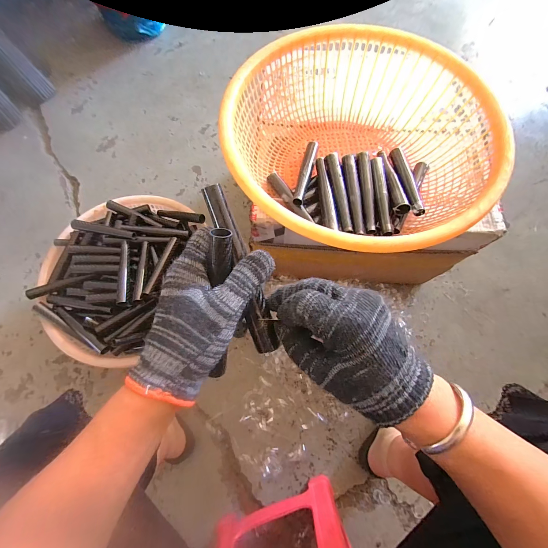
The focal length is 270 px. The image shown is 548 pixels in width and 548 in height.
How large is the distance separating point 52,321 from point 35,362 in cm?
19.2

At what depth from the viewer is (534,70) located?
3.190 ft

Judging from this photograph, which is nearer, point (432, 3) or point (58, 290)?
point (58, 290)

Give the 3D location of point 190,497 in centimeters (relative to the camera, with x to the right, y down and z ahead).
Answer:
(-18.1, 48.8, 58.8)

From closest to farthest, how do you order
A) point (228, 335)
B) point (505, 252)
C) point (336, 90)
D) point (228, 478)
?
point (228, 335) < point (336, 90) < point (228, 478) < point (505, 252)

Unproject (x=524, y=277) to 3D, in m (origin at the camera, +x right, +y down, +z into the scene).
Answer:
(0.683, 0.009, 0.735)

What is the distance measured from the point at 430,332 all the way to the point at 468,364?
115 mm

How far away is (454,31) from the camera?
3.371 feet

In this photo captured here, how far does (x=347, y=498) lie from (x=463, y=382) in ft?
1.28

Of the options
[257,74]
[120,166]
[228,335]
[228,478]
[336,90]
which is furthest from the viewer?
[120,166]

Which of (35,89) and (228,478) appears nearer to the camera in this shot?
(228,478)

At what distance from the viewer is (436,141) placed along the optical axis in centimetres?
47.8

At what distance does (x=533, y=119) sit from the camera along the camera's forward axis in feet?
2.96

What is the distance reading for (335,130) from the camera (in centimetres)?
53.5

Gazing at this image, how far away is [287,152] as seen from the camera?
518 mm

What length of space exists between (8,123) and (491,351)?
1593 millimetres

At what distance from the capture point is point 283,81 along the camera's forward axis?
480 mm

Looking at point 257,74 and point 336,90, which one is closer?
point 257,74

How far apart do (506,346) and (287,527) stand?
677 millimetres

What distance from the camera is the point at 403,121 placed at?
20.23 inches

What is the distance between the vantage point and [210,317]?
0.19 m

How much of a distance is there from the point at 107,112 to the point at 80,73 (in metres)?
0.20

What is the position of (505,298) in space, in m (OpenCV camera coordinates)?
(0.621, 0.067, 0.722)
